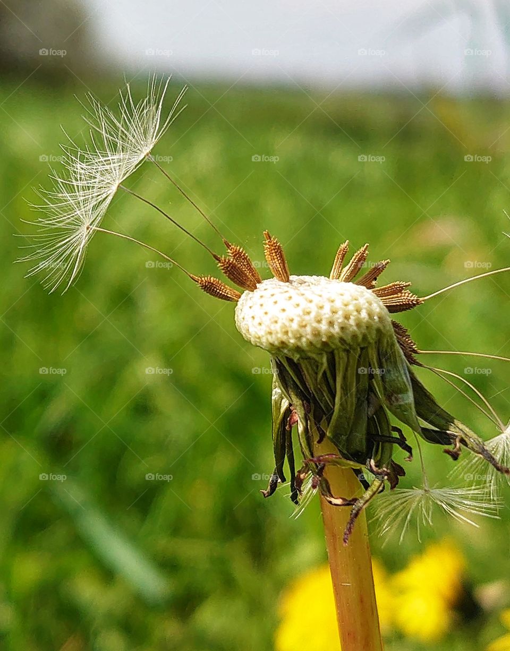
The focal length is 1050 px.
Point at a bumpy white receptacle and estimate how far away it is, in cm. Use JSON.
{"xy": [310, 316], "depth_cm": 6.8}
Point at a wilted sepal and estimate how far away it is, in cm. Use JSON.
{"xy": [279, 436], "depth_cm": 7.5}
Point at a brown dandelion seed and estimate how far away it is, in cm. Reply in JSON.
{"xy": [275, 258], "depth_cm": 7.4}
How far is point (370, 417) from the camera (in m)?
0.072
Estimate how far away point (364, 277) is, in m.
0.074
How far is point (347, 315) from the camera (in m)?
0.068
